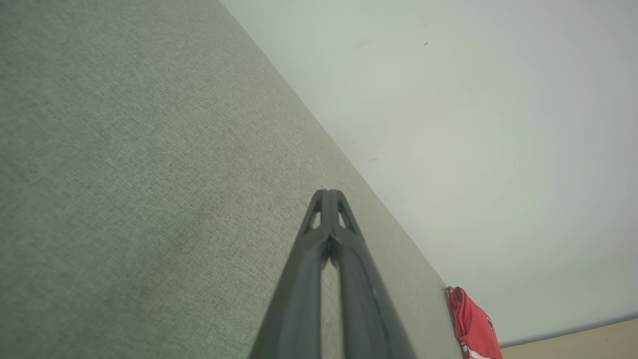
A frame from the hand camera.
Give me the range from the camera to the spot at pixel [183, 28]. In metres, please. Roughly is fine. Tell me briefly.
In camera coordinates, the spot at pixel [183, 28] has a depth of 0.26 metres.
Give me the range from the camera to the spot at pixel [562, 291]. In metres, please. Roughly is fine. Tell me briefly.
In camera coordinates, the spot at pixel [562, 291] has a depth of 0.92 metres.
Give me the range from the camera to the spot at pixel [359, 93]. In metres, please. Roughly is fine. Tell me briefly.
In camera coordinates, the spot at pixel [359, 93] has a depth of 0.60 metres.
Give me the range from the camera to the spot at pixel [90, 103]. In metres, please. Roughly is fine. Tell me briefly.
In camera coordinates, the spot at pixel [90, 103] has a depth of 0.15 metres.
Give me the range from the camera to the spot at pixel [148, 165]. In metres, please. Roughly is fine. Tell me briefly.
In camera coordinates, the spot at pixel [148, 165] has a depth of 0.16 metres.
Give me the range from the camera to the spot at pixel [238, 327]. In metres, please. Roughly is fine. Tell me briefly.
In camera coordinates, the spot at pixel [238, 327] has a depth of 0.16 metres.
